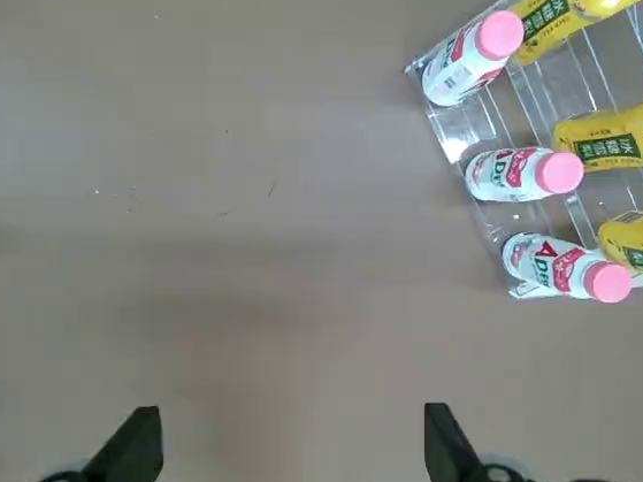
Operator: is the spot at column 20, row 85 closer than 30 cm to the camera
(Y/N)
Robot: N.
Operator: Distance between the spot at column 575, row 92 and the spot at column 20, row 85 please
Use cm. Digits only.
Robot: 73.7
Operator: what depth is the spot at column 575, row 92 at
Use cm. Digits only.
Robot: 57.6
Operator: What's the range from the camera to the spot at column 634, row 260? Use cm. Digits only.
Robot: 47.2
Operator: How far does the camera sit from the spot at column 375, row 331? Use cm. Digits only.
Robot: 64.3
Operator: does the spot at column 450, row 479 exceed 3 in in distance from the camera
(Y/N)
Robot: Y.
